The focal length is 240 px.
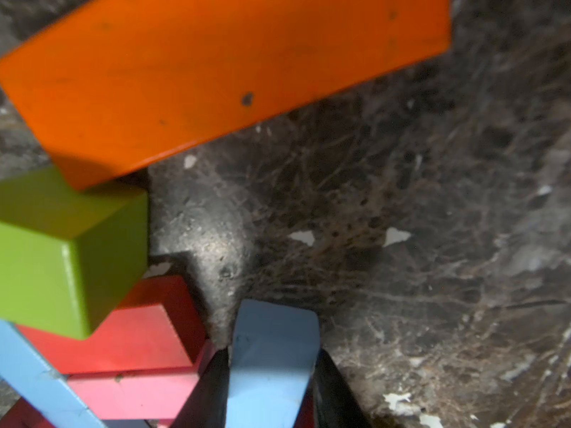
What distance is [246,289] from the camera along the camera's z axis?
0.087m

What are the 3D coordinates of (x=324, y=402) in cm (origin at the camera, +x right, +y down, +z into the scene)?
(1.1, 5.2, 7.1)

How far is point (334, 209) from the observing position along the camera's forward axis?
0.074 metres

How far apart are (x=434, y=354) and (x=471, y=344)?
0.013 meters

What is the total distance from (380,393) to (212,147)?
0.391ft

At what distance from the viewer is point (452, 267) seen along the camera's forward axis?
3.18 inches

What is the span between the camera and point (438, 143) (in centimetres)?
6.6

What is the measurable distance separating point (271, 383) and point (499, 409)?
0.341ft

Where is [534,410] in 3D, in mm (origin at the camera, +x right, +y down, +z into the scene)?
(106, 79, 108)

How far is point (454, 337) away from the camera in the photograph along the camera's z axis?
0.305 ft

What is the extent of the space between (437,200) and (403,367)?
0.069m

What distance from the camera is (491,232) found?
75 mm

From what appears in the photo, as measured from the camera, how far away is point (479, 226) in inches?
2.94

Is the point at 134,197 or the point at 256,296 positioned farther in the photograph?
the point at 256,296

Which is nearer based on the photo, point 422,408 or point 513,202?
point 513,202

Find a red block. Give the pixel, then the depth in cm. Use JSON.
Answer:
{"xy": [137, 334], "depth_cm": 7.7}

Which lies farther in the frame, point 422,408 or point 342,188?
point 422,408

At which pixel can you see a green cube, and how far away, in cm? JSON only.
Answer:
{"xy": [41, 251], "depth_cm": 4.7}

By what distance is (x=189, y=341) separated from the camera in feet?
0.274
